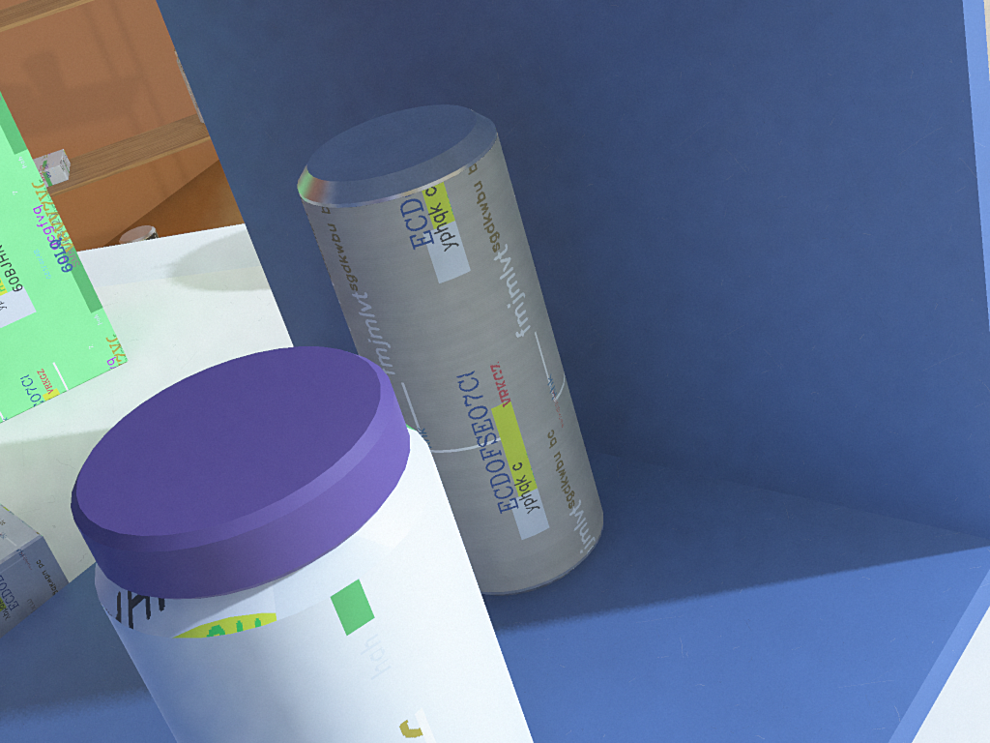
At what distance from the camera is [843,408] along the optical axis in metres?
0.352

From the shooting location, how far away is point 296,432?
246mm

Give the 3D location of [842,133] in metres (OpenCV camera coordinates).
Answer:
(0.082, -0.056, 0.305)

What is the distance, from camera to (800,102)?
0.307 meters

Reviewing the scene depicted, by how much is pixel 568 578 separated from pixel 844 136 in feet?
0.488

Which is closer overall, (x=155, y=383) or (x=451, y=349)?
(x=451, y=349)

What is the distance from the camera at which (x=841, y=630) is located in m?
0.332

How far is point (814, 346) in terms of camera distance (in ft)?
1.135

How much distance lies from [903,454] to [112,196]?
131.86 inches

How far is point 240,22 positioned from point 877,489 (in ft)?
0.801

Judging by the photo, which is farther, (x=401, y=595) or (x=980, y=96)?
(x=980, y=96)

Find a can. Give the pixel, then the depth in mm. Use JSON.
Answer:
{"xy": [459, 332], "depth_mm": 329}

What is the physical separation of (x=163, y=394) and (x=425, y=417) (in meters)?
0.087

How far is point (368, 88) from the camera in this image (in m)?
0.397

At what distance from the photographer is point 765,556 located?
36.3 cm

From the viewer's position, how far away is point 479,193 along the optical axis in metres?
0.318

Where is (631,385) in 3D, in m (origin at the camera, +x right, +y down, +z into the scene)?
(0.042, 0.004, 0.399)

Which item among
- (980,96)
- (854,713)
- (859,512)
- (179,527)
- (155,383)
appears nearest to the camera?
(179,527)
